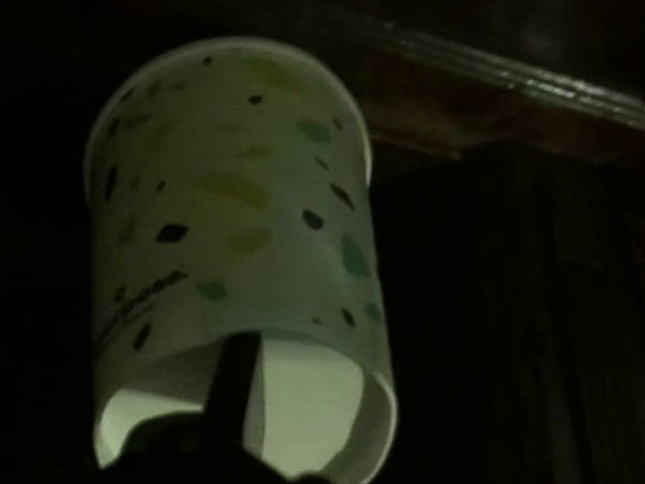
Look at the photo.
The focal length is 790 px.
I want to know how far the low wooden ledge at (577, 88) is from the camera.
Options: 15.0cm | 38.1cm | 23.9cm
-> 23.9cm
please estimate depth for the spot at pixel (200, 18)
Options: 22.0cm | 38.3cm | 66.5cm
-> 22.0cm
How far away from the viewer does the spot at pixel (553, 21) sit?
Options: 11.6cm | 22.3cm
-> 22.3cm
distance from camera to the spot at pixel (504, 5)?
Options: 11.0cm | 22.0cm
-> 22.0cm
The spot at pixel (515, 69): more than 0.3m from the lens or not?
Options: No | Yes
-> No
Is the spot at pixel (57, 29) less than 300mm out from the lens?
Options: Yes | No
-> Yes
